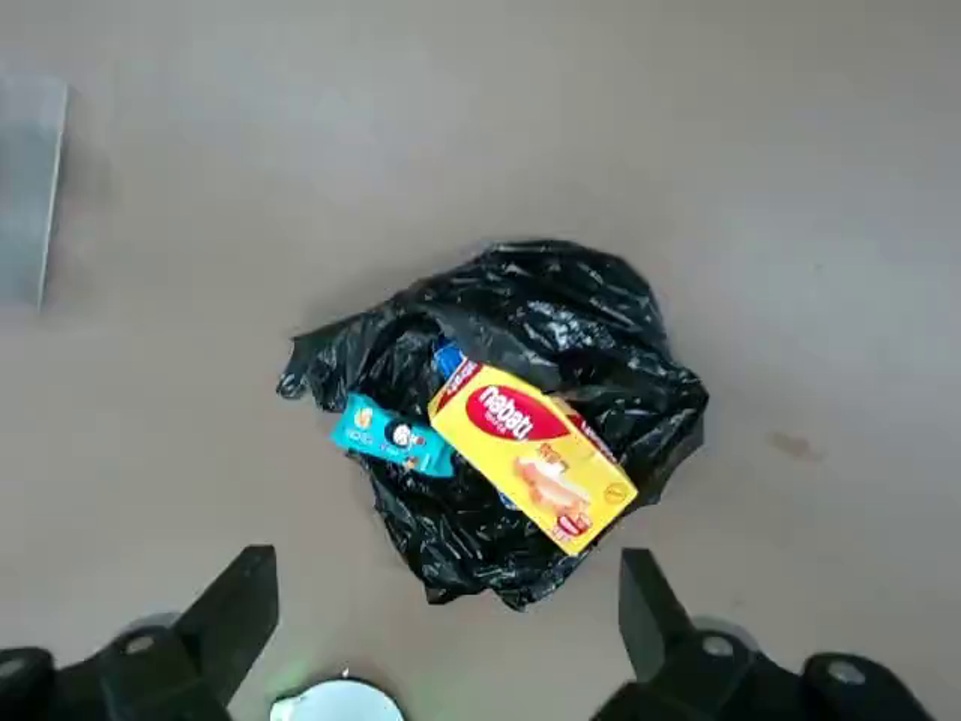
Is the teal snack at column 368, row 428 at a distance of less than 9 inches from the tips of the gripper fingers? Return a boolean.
false
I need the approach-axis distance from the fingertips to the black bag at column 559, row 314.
about 16.0 inches
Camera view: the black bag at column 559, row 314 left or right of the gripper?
right
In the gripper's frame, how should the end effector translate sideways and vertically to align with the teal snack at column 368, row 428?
4.5 inches left; 2.5 inches down
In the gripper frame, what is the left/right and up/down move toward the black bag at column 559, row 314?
2.9 inches right; 2.0 inches up
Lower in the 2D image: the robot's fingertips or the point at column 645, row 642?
the point at column 645, row 642
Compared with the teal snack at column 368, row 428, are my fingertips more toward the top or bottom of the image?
bottom
